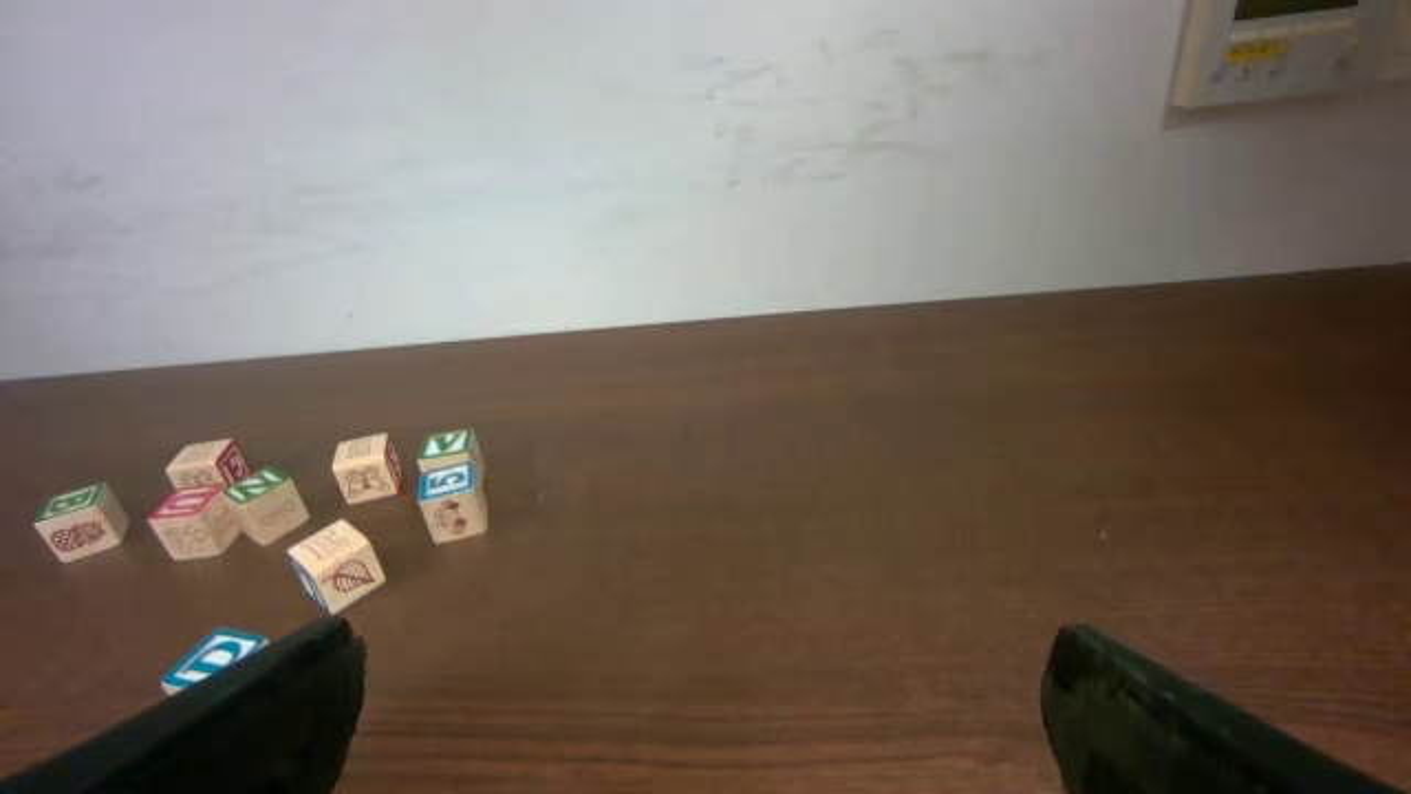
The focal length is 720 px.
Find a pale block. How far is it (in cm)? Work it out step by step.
Position in the image: (336, 559)
Edges: (317, 531), (356, 598)
Apparent span = √((356 - 317)² + (598 - 531)²) = 78 px
Physical span ≈ 3.9 cm
Depth = focal length · physical span / apparent span = 720 · 3.9 / 78 = 36.0 cm
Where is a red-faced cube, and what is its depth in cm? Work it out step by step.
Position in the image: (192, 519)
Edges: (178, 493), (214, 554)
Apparent span = √((214 - 178)² + (554 - 493)²) = 71 px
Physical span ≈ 4.1 cm
Depth = focal length · physical span / apparent span = 720 · 4.1 / 71 = 41.6 cm
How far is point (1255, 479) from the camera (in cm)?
37.1
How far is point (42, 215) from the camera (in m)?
0.608
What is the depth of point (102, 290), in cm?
64.0
